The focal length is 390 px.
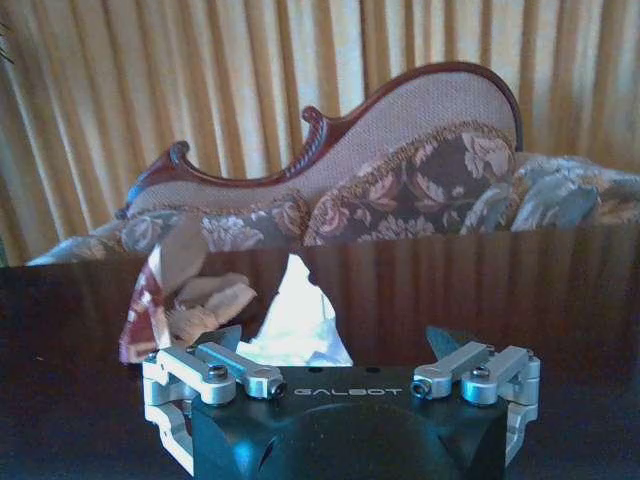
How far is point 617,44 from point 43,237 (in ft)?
10.722

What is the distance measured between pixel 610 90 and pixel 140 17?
93.71 inches

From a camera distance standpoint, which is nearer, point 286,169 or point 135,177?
point 286,169

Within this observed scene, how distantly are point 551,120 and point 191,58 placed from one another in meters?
1.878

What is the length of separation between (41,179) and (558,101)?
284.4 cm

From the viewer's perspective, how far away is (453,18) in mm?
1898

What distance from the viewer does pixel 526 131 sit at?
6.634ft

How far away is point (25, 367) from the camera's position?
0.285 metres

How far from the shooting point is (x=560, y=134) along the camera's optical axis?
2019mm

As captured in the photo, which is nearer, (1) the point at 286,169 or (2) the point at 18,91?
(1) the point at 286,169

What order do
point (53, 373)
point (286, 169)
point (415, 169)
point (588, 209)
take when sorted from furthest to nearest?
point (286, 169) > point (415, 169) > point (588, 209) > point (53, 373)

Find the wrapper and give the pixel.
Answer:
[159,301]

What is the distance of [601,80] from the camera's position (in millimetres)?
1925

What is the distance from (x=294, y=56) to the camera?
6.451 feet

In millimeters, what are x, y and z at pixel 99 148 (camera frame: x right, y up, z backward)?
(-1208, 520, -2173)

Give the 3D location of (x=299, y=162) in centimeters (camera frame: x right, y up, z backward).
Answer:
(-6.7, 32.7, -162.1)

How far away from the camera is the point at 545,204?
2.712 ft

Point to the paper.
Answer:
[296,324]

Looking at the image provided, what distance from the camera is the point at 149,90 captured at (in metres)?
2.057
